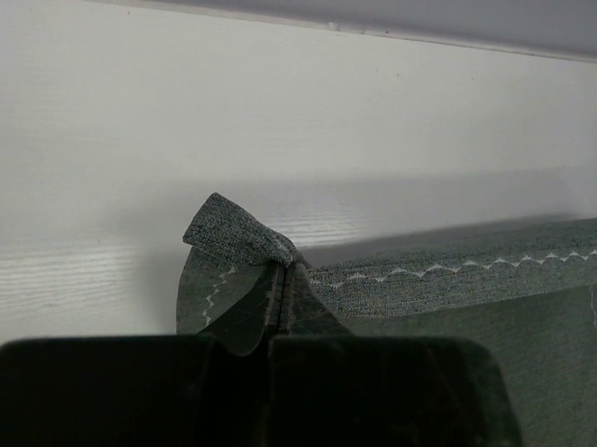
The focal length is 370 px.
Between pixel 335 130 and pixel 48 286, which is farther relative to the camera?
pixel 335 130

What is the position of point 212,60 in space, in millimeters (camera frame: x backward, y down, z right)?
(-284, -131, -70)

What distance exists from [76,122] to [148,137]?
1.85 inches

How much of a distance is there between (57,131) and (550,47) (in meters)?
0.53

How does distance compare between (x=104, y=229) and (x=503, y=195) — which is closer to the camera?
(x=104, y=229)

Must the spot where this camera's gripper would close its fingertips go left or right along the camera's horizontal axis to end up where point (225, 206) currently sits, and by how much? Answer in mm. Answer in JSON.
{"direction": "left", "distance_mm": 27}

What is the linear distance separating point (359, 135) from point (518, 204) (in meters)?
0.21

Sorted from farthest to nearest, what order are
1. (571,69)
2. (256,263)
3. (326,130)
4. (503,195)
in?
(571,69) > (503,195) > (326,130) > (256,263)

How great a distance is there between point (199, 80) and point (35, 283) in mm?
183

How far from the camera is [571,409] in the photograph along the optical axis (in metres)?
0.36

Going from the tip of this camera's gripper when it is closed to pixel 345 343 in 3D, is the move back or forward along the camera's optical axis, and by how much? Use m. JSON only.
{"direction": "back", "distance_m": 0.115}

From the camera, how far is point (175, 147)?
10.67 inches

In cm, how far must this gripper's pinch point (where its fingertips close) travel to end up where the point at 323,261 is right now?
16.2

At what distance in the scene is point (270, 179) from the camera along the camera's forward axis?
0.975 feet

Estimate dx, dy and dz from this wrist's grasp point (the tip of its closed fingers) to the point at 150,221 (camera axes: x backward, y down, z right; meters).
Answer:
(-0.113, -0.022, -0.103)

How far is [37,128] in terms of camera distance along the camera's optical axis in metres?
0.24

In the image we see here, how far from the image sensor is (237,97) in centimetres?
29.0

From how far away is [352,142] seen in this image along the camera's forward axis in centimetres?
32.7

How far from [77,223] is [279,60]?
7.90 inches

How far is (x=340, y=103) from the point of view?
1.065 feet

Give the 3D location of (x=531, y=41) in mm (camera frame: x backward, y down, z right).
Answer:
(-418, -217, 266)

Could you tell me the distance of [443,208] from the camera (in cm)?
36.3

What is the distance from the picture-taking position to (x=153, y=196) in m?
0.26

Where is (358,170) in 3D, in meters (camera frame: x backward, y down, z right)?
(-0.328, -0.052, 0.052)

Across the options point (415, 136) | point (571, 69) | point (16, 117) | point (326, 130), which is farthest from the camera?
point (571, 69)

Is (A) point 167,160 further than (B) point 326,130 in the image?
No

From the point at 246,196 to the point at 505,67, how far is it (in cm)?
33.5
